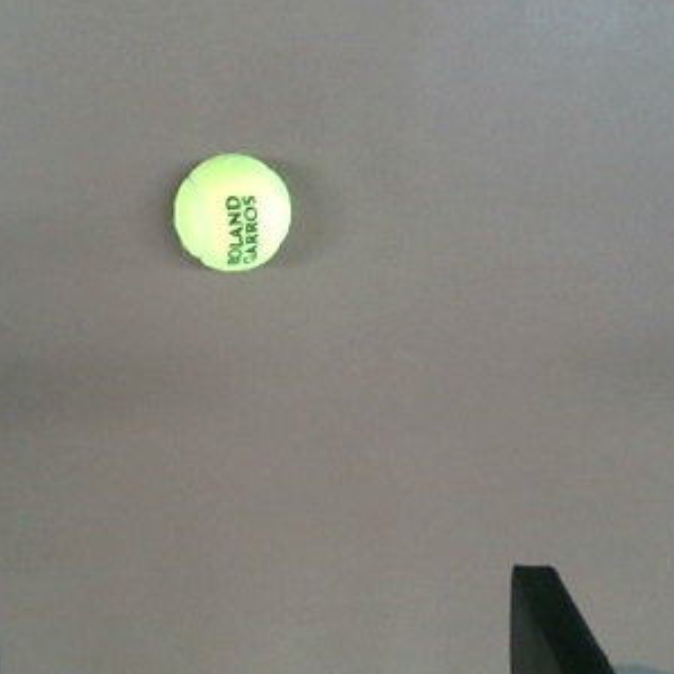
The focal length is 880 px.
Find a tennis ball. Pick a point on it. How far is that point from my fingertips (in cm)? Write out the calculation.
Where the fingertips would meet: pixel (258, 590), depth ≈ 16.4 cm
Tennis ball: pixel (233, 204), depth ≈ 48.6 cm
Ahead = object depth - fingertip depth = 48.6 - 16.4 = 32.2 cm
Right of the fingertips ≈ -3.4 cm
Down from the fingertips ≈ -9.3 cm
Straight-line distance = √(ahead² + right² + down²) = √(32.2² + (-3.4)² + (-9.3)²) = 33.7 cm
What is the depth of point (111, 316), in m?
0.56
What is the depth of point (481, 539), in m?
0.60
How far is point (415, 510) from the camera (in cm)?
59.6
